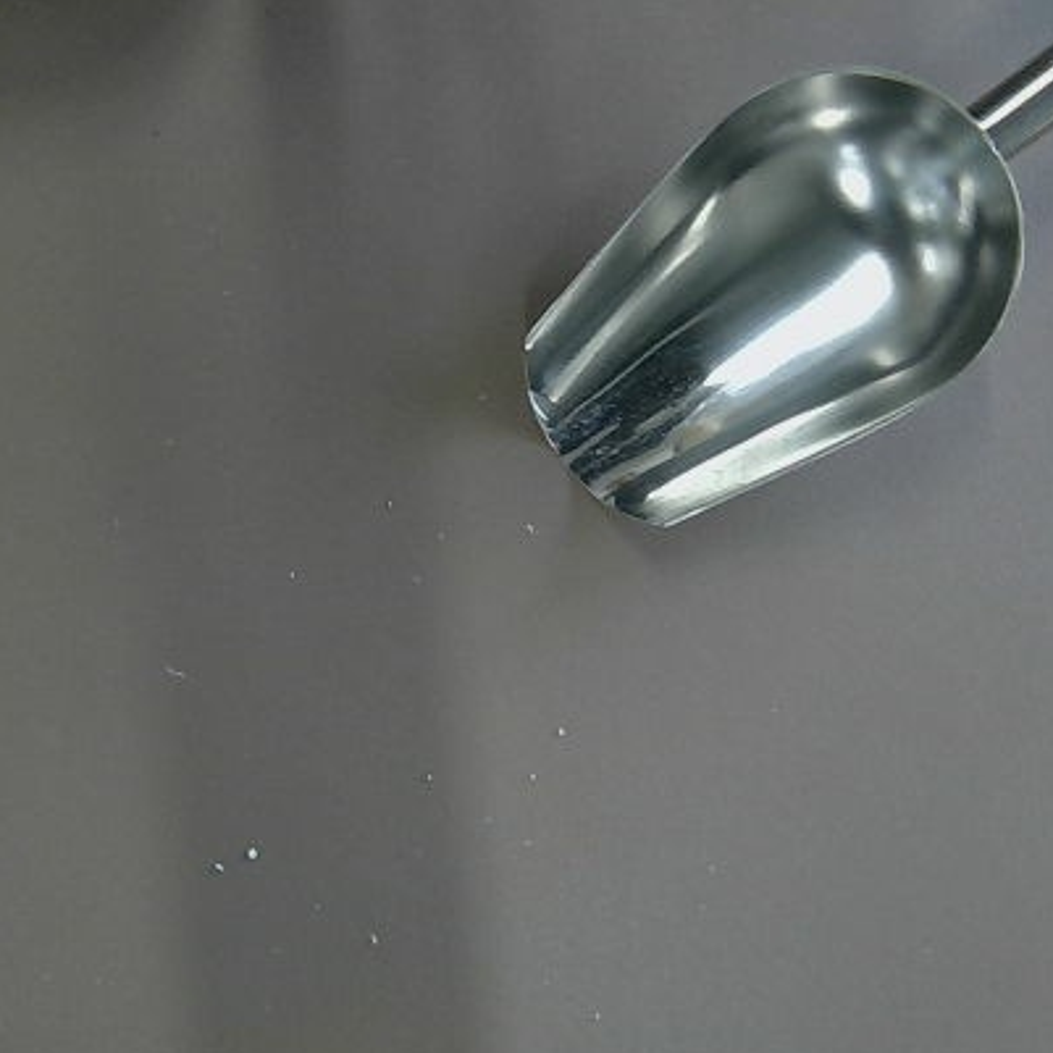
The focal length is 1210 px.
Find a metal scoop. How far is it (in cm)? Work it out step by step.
Position in the image: (817, 263)
Endpoints: (830, 74), (1011, 286)
Span in pixels = sqrt((1011 - 830)**2 + (286 - 74)**2) = 279 px
True span ~ 7.6 cm
Distance = focal length * true span / span in pixels = 1210 * 7.6 / 279 = 33.0 cm
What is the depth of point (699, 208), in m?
0.344
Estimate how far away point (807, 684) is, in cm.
36.8
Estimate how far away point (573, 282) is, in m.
0.355
